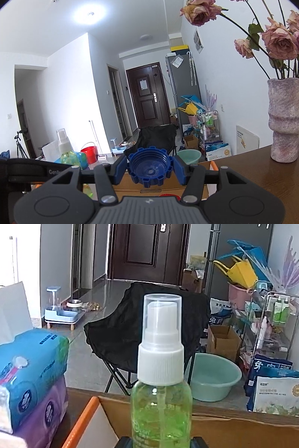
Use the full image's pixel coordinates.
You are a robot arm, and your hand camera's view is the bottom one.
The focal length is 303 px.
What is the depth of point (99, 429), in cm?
30.4
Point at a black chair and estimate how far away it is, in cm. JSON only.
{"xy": [122, 327], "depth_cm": 154.4}
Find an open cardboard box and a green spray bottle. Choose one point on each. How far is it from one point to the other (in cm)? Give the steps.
Open cardboard box: at (265, 436), depth ~ 31.5 cm
Green spray bottle: at (162, 423), depth ~ 13.6 cm
Gap in the image plane ~ 12.4 cm
Depth gap = 31.5 - 13.6 = 17.9 cm
Distance = sqrt(gap in the image plane**2 + depth gap**2) = sqrt(12.4**2 + 17.9**2) = 21.8 cm
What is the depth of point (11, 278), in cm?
233.4
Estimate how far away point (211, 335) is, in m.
2.127
